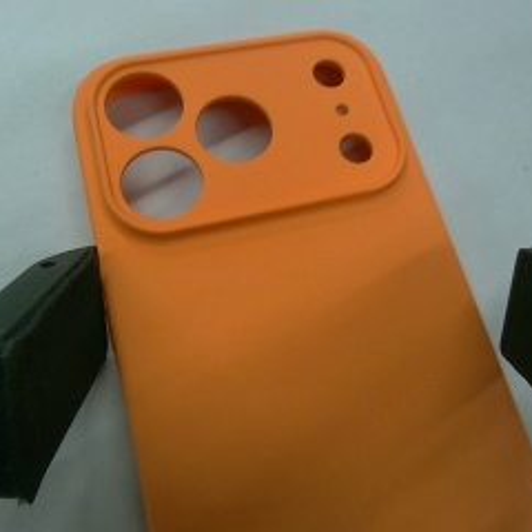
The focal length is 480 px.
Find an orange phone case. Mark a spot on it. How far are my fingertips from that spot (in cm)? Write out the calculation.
Where the fingertips would meet: at (297, 274), depth ≈ 11.2 cm
Orange phone case: at (324, 417), depth ≈ 9.1 cm
Ahead = object depth - fingertip depth = 9.1 - 11.2 = -2.1 cm
Right of the fingertips ≈ 0.3 cm
Down from the fingertips ≈ 2.7 cm
Total distance = √(ahead² + right² + down²) = √((-2.1)² + 0.3² + 2.7²) = 3.4 cm
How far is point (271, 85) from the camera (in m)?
0.110
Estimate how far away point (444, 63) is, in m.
0.134
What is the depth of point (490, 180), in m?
0.124
